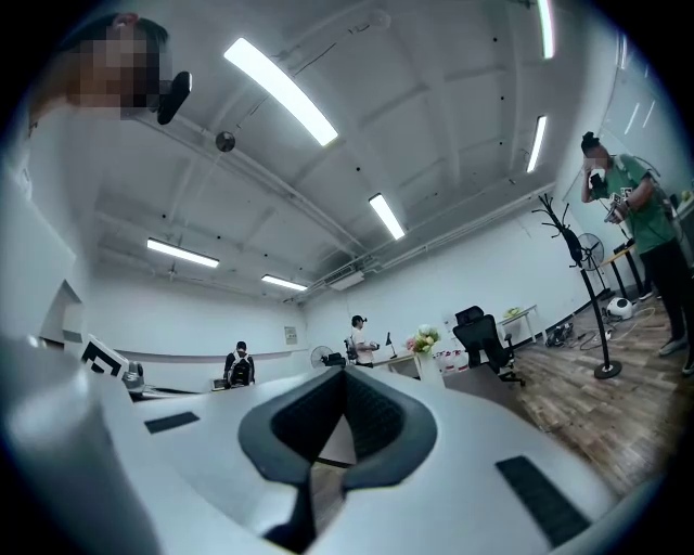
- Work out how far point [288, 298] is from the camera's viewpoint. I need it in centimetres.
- approx. 446 cm
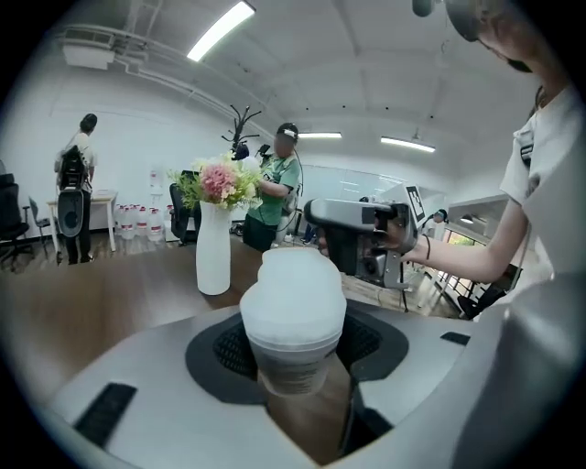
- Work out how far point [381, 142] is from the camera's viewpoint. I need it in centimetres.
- approx. 321 cm
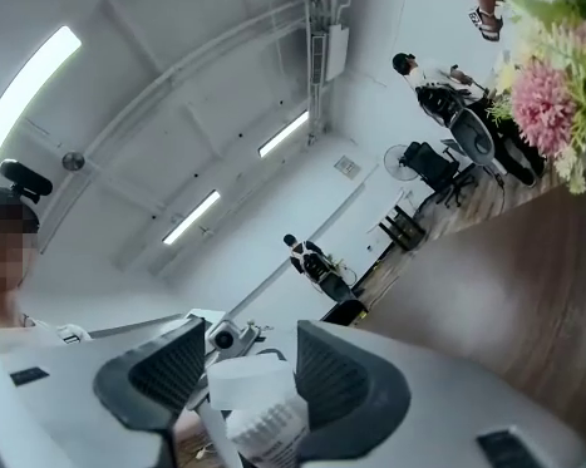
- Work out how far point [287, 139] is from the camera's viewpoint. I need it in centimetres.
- approx. 378 cm
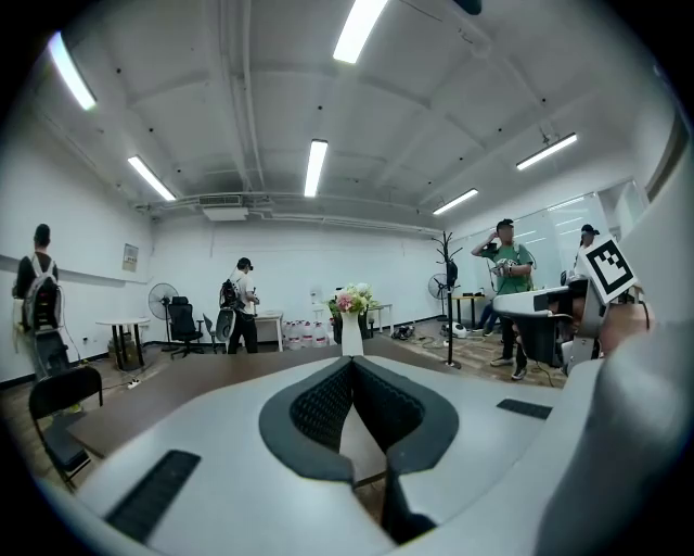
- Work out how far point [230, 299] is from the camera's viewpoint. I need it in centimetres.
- approx. 189 cm
